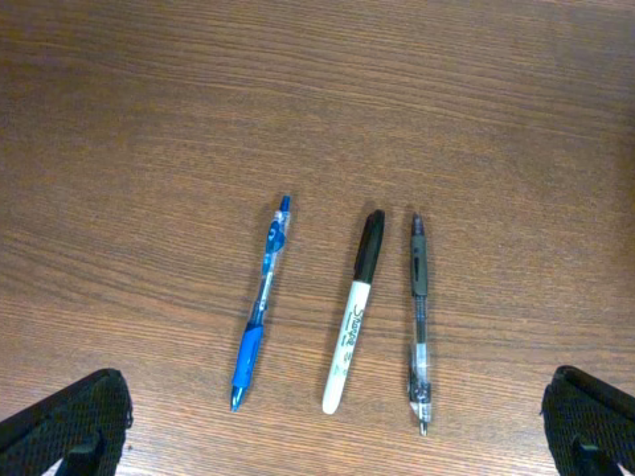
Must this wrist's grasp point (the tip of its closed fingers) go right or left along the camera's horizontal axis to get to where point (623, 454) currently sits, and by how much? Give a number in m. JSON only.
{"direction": "right", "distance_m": 0.046}

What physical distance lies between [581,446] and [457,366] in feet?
0.684

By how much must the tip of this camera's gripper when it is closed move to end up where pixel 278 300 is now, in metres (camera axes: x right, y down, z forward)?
(-0.031, 0.008, 0.197)

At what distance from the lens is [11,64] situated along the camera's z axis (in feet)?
1.089

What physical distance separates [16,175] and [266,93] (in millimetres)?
188

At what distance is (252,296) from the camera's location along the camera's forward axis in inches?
11.57

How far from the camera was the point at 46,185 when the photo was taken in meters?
0.315

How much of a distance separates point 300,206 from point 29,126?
0.208 m

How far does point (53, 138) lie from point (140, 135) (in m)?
0.064

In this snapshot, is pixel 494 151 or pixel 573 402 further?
pixel 494 151

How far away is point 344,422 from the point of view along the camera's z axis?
0.278 m

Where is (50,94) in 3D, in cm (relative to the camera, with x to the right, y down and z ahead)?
(-19.6, -10.6, 32.6)

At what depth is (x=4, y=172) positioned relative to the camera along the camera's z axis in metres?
0.318

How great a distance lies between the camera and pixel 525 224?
29.0 cm

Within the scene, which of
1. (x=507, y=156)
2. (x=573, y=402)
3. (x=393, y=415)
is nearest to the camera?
(x=573, y=402)

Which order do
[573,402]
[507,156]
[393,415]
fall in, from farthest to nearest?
[507,156] → [393,415] → [573,402]

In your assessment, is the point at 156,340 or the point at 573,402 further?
the point at 156,340

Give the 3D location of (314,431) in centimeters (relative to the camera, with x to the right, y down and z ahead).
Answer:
(-0.2, 12.6, 27.8)

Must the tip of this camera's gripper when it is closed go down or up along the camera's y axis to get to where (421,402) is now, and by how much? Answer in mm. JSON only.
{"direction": "down", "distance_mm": 71}

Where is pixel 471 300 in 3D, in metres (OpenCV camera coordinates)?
(0.104, 0.042, 0.285)

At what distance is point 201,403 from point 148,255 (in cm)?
10.6

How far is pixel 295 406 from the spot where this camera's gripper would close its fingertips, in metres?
0.202

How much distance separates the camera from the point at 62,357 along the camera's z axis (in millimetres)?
295

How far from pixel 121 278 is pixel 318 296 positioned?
13.6 centimetres

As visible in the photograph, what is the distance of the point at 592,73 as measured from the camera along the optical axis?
30.4cm

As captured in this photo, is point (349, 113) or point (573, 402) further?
point (349, 113)

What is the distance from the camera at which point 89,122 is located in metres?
0.321
